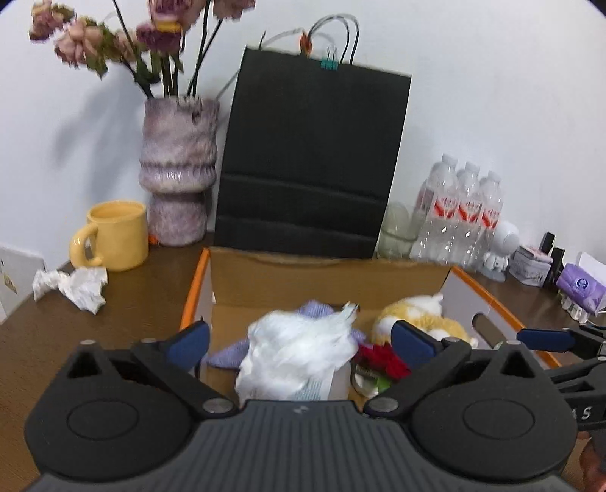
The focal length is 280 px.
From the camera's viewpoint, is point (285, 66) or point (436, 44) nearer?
point (285, 66)

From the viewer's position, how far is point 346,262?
0.323m

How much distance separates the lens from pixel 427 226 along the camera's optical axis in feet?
1.665

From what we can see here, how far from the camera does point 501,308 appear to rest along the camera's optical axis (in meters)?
0.268

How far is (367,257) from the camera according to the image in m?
0.449

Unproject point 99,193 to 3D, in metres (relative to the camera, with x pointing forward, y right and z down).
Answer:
(0.494, -0.442, -0.132)

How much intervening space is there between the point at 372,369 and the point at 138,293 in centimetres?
28.0

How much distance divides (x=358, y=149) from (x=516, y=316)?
408 mm

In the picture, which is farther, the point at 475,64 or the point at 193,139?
the point at 475,64

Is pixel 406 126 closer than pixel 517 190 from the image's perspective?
Yes

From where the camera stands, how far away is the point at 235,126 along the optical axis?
14.39 inches

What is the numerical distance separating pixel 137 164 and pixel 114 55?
9.99 inches

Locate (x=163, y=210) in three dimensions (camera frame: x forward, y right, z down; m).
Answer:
(0.411, -0.221, -0.069)

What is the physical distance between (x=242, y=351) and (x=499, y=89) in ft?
2.240

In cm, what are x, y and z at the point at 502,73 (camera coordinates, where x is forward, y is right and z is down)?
(40.7, 44.3, -39.6)

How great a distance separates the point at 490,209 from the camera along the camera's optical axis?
19.25 inches

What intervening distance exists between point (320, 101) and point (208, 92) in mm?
219

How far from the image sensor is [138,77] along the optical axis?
30.1 cm

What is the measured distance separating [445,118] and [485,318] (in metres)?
0.394

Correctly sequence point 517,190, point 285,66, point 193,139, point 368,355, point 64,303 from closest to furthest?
point 368,355, point 64,303, point 285,66, point 193,139, point 517,190

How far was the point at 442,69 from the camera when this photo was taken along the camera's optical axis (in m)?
0.417

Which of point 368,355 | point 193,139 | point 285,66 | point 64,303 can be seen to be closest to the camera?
point 368,355

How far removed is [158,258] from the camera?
39.2 cm
